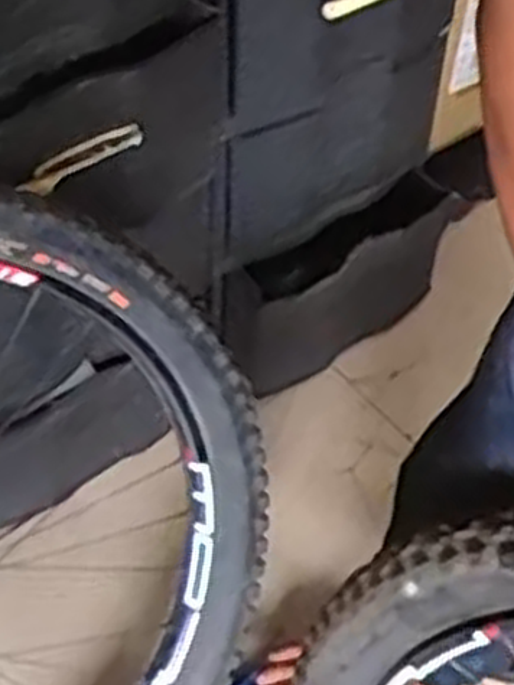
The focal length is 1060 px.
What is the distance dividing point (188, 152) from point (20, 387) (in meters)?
0.29

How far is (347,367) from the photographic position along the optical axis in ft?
4.47

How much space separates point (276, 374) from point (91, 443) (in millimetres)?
235

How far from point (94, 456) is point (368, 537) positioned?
323 mm

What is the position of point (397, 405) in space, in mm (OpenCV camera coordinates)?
(178, 76, 1382)

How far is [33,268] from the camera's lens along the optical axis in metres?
0.77

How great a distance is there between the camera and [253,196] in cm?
111.2

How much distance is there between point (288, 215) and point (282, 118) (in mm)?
149

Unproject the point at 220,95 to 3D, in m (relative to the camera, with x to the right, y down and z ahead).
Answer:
(-0.034, -0.229, 0.961)

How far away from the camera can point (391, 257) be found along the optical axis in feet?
4.35

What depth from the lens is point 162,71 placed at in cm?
82.9

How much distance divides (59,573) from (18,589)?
1.49 inches

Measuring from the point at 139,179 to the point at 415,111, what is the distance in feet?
1.44

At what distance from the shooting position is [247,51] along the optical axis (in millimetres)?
950

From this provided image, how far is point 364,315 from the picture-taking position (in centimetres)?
134.4

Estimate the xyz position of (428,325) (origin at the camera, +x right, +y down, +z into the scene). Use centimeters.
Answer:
(22.3, -2.6, 140.3)

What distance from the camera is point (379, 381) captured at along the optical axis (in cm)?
137.9

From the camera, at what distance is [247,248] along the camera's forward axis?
1.17 metres
